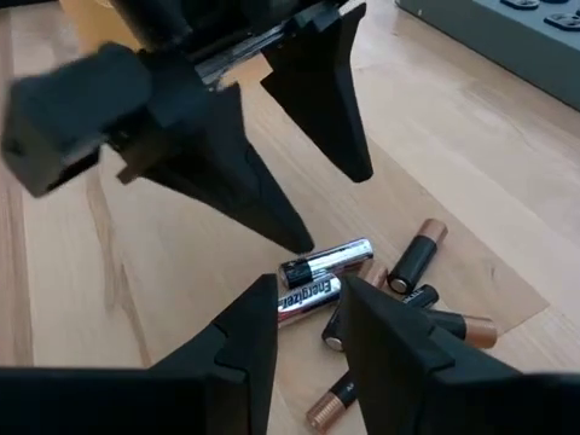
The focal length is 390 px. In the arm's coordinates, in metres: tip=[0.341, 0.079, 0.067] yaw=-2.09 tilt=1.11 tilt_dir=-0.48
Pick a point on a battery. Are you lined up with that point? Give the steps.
Battery: pixel (340, 259)
Going straight down, the gripper lands at: (311, 387)
Offset right in the image ≈ 0.017 m
Offset up in the image ≈ 0.061 m
Image right, in the arm's axes = (cos(yaw), sin(yaw)) = (cos(-2.09), sin(-2.09)) = (-0.496, -0.868)
Image up, in the arm's axes = (-sin(yaw), cos(yaw)) = (0.868, -0.496)
Move = offset right · image right + offset up · image up = 0.017 · (-0.496, -0.868) + 0.061 · (0.868, -0.496) = (0.045, -0.045) m
New position = tip + move = (0.341, 0.079) + (0.045, -0.045) = (0.386, 0.034) m
Distance to move = √(0.045² + (-0.045)²) = 0.064 m
Lined up (within 0.02 m)? 0.064 ≥ 0.02, so no
